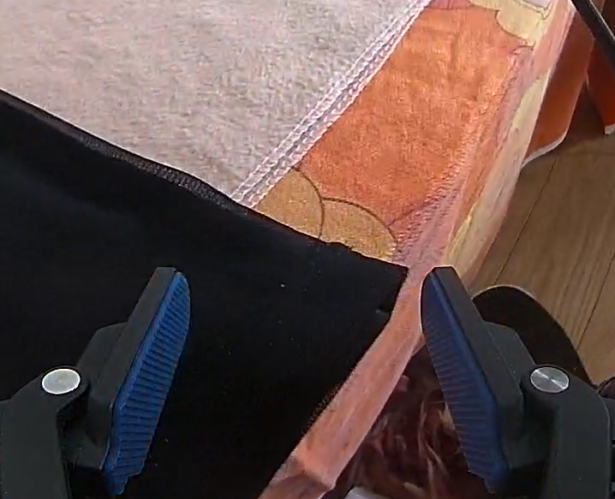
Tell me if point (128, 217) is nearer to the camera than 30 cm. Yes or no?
yes
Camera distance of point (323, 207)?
0.164 m
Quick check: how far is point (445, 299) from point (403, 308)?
0.054 m
